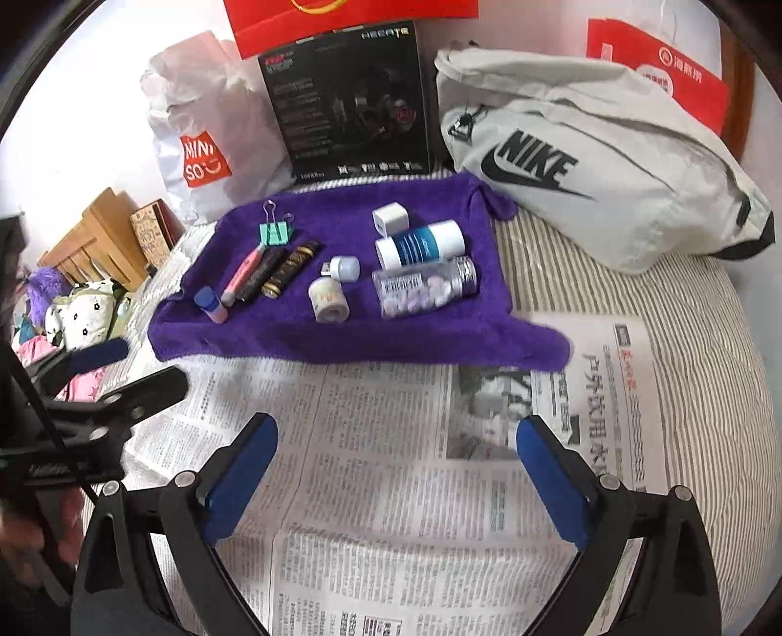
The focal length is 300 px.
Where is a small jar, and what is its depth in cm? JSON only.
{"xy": [424, 288], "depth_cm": 22.8}
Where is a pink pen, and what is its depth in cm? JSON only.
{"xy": [250, 263], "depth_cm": 30.4}
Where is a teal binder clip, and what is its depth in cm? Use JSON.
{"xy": [275, 233], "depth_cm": 32.6}
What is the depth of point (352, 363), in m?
0.235
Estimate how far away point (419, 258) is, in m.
0.249
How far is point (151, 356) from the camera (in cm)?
27.0
